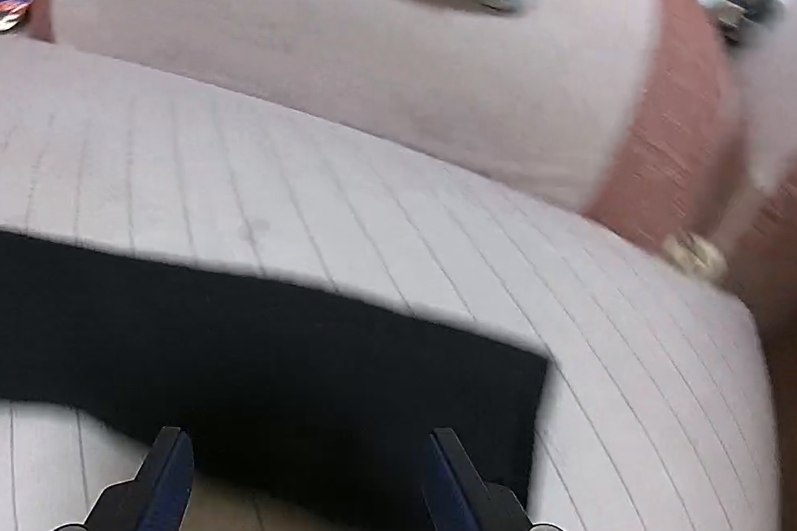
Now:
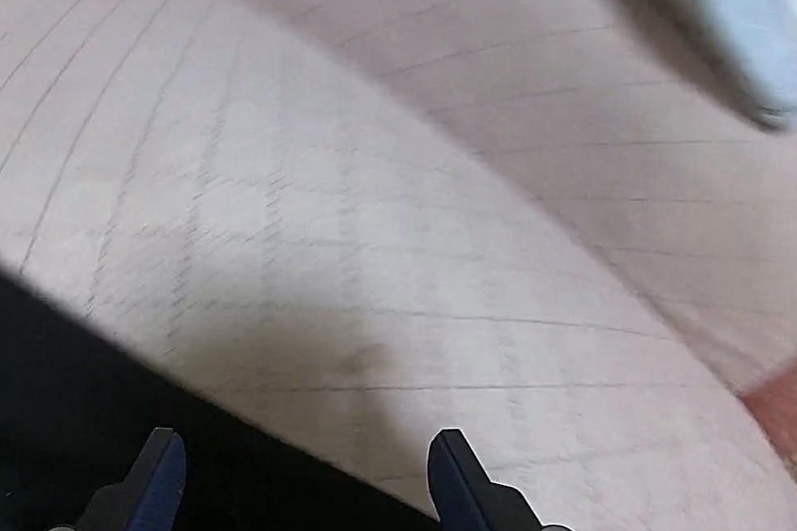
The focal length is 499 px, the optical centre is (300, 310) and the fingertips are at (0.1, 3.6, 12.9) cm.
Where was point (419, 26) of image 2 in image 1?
[250, 37]
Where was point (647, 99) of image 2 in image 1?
[416, 29]
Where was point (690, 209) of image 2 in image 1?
[477, 92]
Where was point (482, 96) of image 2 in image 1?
[303, 70]
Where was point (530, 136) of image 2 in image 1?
[344, 86]
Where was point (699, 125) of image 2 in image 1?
[461, 31]
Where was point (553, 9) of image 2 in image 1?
out of view
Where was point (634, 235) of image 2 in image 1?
[443, 126]
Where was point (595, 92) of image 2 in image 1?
[379, 38]
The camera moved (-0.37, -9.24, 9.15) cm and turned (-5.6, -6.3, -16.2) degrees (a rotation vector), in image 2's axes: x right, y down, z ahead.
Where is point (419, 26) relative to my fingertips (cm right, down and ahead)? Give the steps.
In image 1: (250, 37)
Lens distortion: too large to triangulate
Estimated depth ≈ 27.1 cm
Right of the camera ≈ 7.5 cm
Down from the camera ≈ -17.9 cm
From the fingertips = (right, down, depth) - fingertips = (7.5, -17.9, 27.1) - (0.1, 3.6, 12.9) = (7.4, -21.5, 14.2) cm
Between the fingers? no
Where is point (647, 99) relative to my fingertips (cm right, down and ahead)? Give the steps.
In image 1: (416, 29)
Lens distortion: significant, but it mostly cancels in the depth
Corrected for the turn = (416, 29) rotated by (5.6, 6.3, 16.2) degrees = (574, 5)
Parallax in y = 5 - 99 = -94 px
Pixels from centre = 5 - 310 = -305 px
Depth = (focal length × move down - pixels from centre × move ahead) / parallax = (499 × (-9.24) - (-305) × 9.15) / (-94) = (-4610.76 - (-2790.75)) / (-94) = -1820.01 / (-94) = 19.4 cm
Right of the camera ≈ 17.9 cm
Down from the camera ≈ -10.9 cm
From the fingertips = (right, down, depth) - fingertips = (17.9, -10.9, 19.4) - (0.1, 3.6, 12.9) = (17.8, -14.5, 6.5) cm
Between the fingers? no
